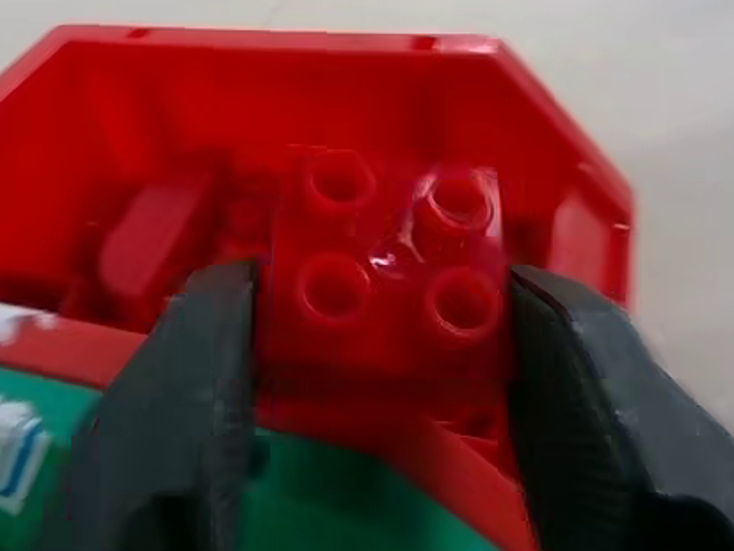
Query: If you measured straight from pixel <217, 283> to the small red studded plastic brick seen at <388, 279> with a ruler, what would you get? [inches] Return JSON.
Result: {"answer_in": 0.9}
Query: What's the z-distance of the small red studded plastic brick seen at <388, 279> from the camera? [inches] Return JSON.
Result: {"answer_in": 3.7}
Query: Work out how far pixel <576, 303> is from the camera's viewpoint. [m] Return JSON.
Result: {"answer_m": 0.083}
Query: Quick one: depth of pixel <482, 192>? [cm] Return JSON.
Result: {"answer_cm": 10.1}
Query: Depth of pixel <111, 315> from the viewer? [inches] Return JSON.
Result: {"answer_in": 7.7}
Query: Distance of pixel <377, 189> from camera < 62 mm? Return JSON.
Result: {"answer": false}
